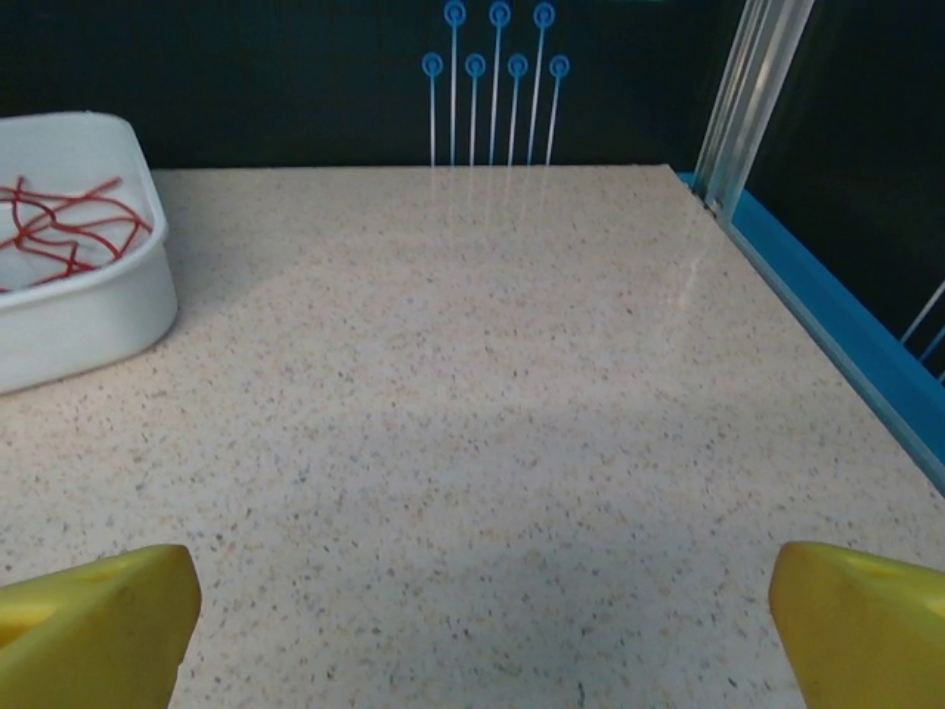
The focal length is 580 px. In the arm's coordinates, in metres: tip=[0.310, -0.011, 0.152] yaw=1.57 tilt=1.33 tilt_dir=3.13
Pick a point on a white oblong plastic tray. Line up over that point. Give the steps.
White oblong plastic tray: pixel (86, 321)
Spot straight below the gripper: below the picture
Error right in the picture ≈ -0.197 m
Error up in the picture ≈ 0.187 m
Picture right, in the arm's axes = (cos(yaw), sin(yaw)) = (cos(1.57), sin(1.57)) = (0.001, 1.000)
Picture up, in the arm's axes = (-sin(yaw), cos(yaw)) = (-1.000, 0.001)
Move = error right × picture right + error up × picture up = -0.197 × (0.001, 1.000) + 0.187 × (-1.000, 0.001) = (-0.187, -0.197) m
Goal = tip + move = (0.310, -0.011) + (-0.187, -0.197) = (0.123, -0.208) m
Distance to move = √((-0.187)² + (-0.197)²) = 0.272 m
Already lined up (within 0.02 m)? 0.272 ≥ 0.02, so no
